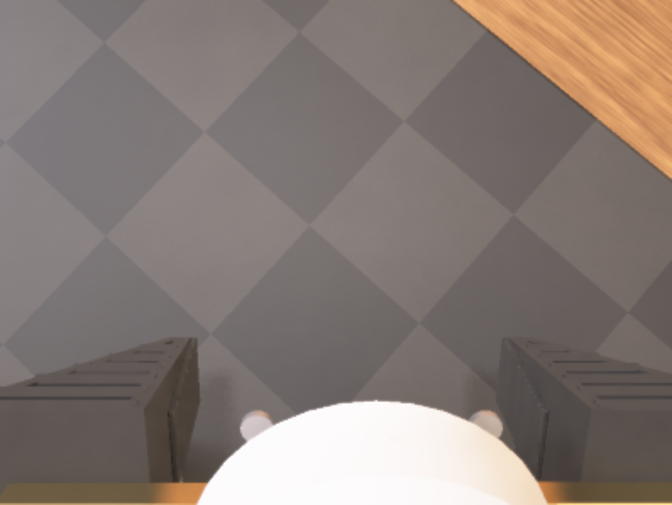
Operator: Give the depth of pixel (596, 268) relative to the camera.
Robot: That's 8.5 in.
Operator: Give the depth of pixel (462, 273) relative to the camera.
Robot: That's 8.5 in.
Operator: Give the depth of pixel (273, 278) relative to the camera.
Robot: That's 8.4 in.
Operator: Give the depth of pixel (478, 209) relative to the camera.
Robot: That's 8.6 in.
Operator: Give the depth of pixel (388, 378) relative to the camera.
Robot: That's 8.3 in.
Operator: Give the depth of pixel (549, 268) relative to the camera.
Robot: That's 8.5 in.
